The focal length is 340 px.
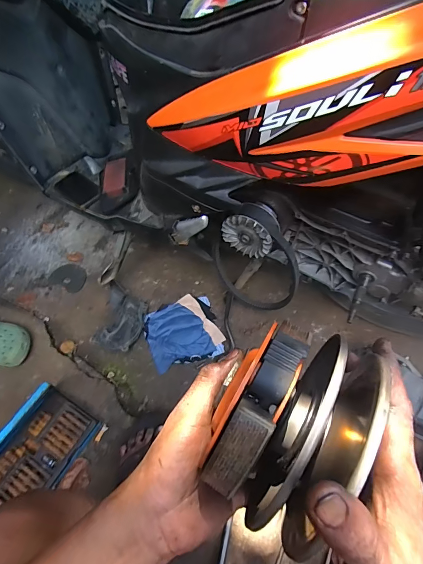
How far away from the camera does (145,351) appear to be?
0.943 metres

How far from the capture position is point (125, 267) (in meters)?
1.107

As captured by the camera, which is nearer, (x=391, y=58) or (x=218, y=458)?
(x=218, y=458)

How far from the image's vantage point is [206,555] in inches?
26.73

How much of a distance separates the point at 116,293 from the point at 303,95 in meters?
0.792

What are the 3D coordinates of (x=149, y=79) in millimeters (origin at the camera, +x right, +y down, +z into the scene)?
(-98, -318, 535)

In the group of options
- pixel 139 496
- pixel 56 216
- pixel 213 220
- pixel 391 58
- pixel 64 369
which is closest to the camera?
pixel 139 496

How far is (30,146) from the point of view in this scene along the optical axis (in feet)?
2.963

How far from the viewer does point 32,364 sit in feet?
3.013

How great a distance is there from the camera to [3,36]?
0.721 meters

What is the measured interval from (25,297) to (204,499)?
41.09 inches

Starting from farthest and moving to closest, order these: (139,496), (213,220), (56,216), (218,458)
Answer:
(56,216) > (213,220) > (139,496) > (218,458)

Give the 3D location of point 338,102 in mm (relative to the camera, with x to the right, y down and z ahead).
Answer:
(133, -187, 354)

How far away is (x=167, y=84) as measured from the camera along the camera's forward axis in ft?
1.674

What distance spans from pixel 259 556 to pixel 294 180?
70.4 centimetres

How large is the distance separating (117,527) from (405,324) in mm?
827

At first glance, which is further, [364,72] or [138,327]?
[138,327]

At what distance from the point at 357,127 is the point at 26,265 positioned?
113.3 cm

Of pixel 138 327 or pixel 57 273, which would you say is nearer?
pixel 138 327

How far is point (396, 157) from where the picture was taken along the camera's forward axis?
0.389m

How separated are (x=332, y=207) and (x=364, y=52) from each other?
32.9 centimetres

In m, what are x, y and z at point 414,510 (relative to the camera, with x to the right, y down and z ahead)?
(0.109, 0.123, 0.182)

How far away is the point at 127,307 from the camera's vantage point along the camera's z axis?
1.013m
